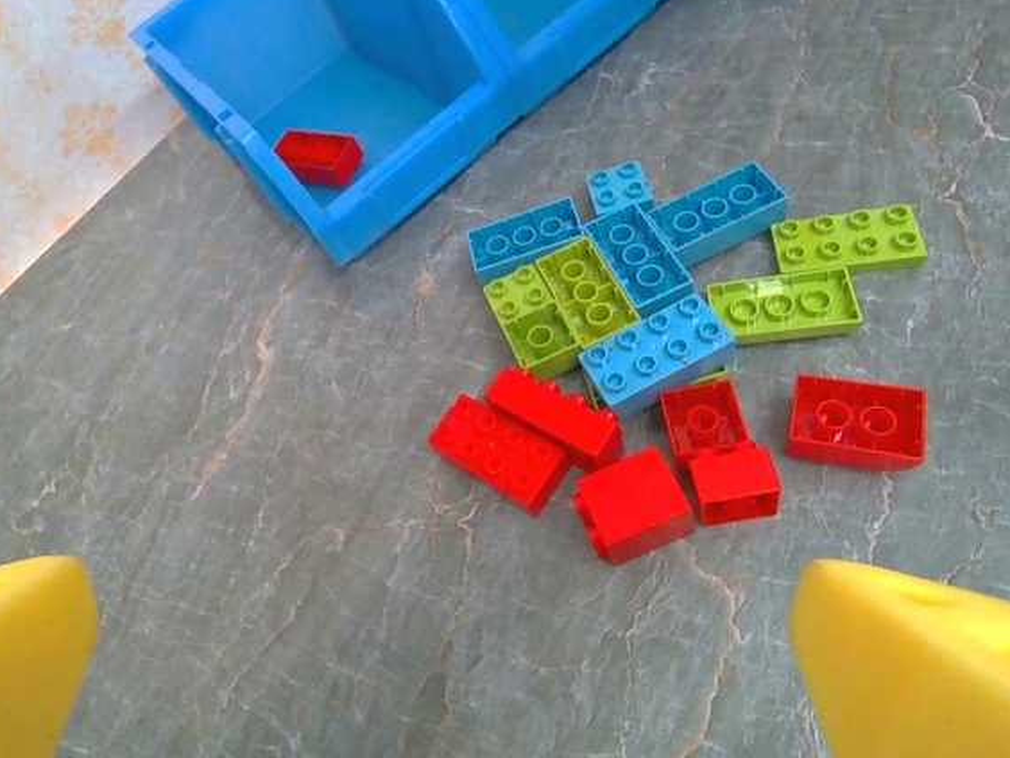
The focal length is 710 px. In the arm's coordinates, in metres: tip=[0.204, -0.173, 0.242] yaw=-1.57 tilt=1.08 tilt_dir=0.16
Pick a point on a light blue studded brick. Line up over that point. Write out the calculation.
Light blue studded brick: pixel (681, 344)
Where the gripper would land: (627, 737)
Offset right in the image ≈ 0.051 m
Offset up in the image ≈ 0.151 m
Image right, in the arm's axes = (cos(yaw), sin(yaw)) = (cos(-1.57), sin(-1.57)) = (0.001, -1.000)
Image up, in the arm's axes = (-sin(yaw), cos(yaw)) = (1.000, 0.001)
Move = offset right × image right + offset up × image up = 0.051 × (0.001, -1.000) + 0.151 × (1.000, 0.001) = (0.151, -0.051) m
Goal = tip + move = (0.204, -0.173) + (0.151, -0.051) = (0.355, -0.224) m
Length of the move = √(0.151² + (-0.051)²) = 0.159 m
Lined up already (within 0.02 m)? 0.159 ≥ 0.02, so no
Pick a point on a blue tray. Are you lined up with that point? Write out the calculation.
Blue tray: pixel (407, 24)
Where the gripper would land: (627, 737)
Offset right in the image ≈ -0.071 m
Offset up in the image ≈ 0.404 m
Image right, in the arm's axes = (cos(yaw), sin(yaw)) = (cos(-1.57), sin(-1.57)) = (0.001, -1.000)
Image up, in the arm's axes = (-sin(yaw), cos(yaw)) = (1.000, 0.001)
Move = offset right × image right + offset up × image up = -0.071 × (0.001, -1.000) + 0.404 × (1.000, 0.001) = (0.404, 0.071) m
Goal = tip + move = (0.204, -0.173) + (0.404, 0.071) = (0.608, -0.102) m
Length of the move = √(0.404² + 0.071²) = 0.410 m
Lined up (within 0.02 m)? 0.410 ≥ 0.02, so no
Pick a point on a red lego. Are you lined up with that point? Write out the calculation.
Red lego: pixel (856, 425)
Where the gripper would land: (627, 737)
Offset right in the image ≈ 0.113 m
Offset up in the image ≈ 0.108 m
Image right, in the arm's axes = (cos(yaw), sin(yaw)) = (cos(-1.57), sin(-1.57)) = (0.001, -1.000)
Image up, in the arm's axes = (-sin(yaw), cos(yaw)) = (1.000, 0.001)
Move = offset right × image right + offset up × image up = 0.113 × (0.001, -1.000) + 0.108 × (1.000, 0.001) = (0.108, -0.113) m
Goal = tip + move = (0.204, -0.173) + (0.108, -0.113) = (0.312, -0.286) m
Length of the move = √(0.108² + (-0.113)²) = 0.156 m
Lined up (within 0.02 m)? 0.156 ≥ 0.02, so no
